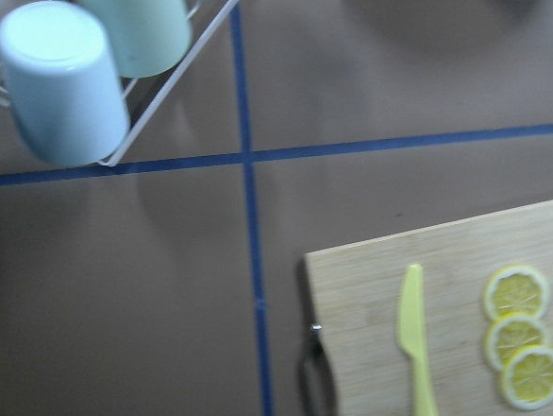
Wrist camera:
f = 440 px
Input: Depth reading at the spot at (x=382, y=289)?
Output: About 39.5 cm.
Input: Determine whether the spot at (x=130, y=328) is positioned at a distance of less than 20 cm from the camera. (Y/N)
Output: N.
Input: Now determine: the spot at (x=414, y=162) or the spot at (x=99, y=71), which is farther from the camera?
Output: The spot at (x=414, y=162).
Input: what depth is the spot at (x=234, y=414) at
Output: About 39.9 cm.
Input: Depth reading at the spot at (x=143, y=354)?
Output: About 40.0 cm.
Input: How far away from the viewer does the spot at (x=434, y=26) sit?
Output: About 42.1 cm.
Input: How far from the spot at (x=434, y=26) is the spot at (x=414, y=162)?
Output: About 13.3 cm.
